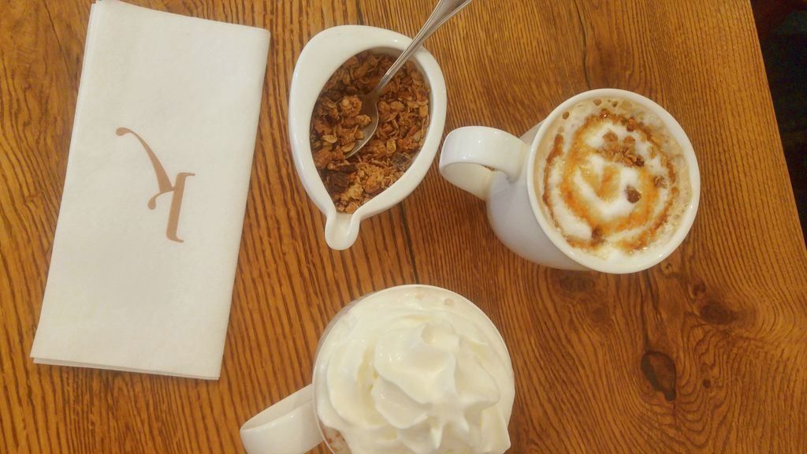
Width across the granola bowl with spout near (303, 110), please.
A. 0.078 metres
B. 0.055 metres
A
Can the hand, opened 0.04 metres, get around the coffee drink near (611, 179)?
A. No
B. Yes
A
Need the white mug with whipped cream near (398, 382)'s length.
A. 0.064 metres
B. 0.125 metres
B
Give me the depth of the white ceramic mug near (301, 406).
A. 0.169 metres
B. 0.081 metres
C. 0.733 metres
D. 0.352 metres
D
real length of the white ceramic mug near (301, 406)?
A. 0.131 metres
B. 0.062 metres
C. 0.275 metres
A
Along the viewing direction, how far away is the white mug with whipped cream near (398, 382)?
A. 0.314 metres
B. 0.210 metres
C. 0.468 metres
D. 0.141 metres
A
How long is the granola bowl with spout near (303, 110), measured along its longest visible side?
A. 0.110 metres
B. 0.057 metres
A
